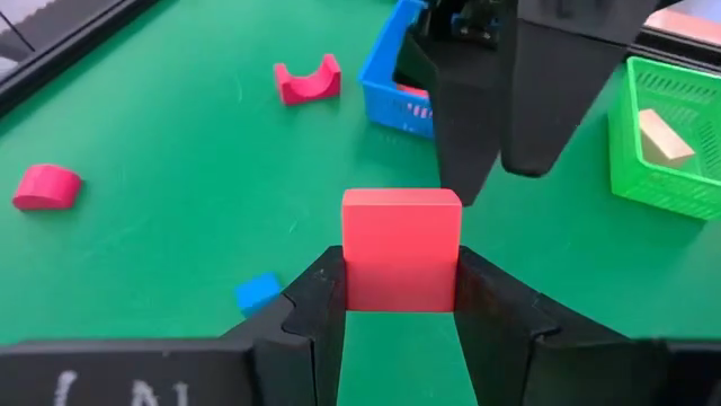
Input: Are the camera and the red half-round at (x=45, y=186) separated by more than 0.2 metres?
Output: yes
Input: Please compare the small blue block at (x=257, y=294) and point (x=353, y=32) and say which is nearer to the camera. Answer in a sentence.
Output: It looks like the small blue block at (x=257, y=294) is nearer.
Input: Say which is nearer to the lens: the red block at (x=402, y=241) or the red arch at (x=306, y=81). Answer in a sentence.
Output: The red block sits closer.
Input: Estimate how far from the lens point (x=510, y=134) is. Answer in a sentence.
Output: It's 0.096 metres away.
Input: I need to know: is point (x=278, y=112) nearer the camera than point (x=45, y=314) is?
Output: no
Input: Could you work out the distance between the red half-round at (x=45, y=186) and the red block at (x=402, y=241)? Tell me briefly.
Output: approx 0.312 metres
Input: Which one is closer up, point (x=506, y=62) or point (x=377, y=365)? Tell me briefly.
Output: Going with point (x=506, y=62).
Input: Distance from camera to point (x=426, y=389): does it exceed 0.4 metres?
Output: no
